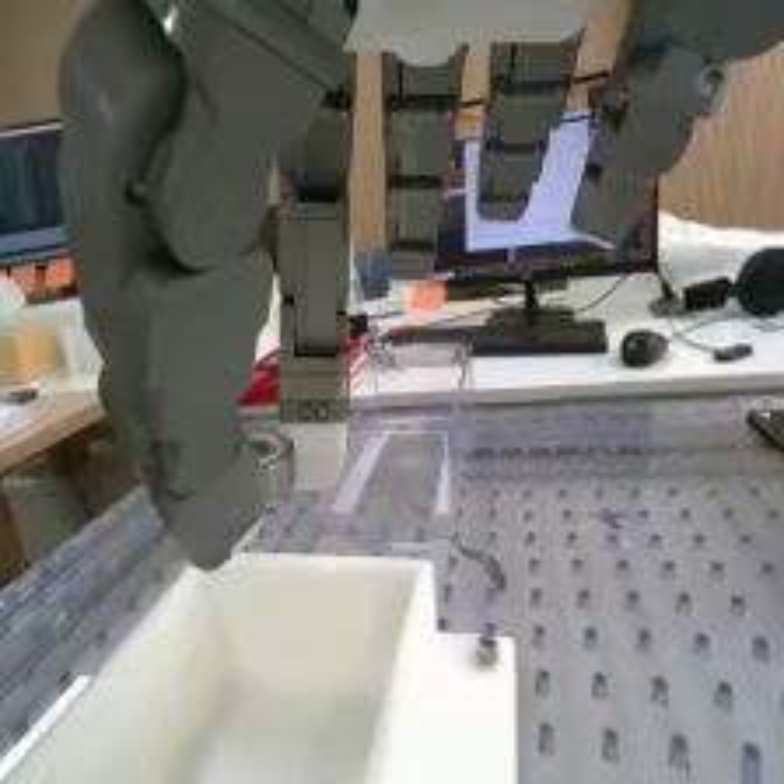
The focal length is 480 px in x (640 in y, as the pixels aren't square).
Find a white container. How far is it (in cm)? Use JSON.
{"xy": [264, 666], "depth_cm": 20.8}
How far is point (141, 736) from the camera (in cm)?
16.5
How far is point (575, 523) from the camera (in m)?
0.310
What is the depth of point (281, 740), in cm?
18.8
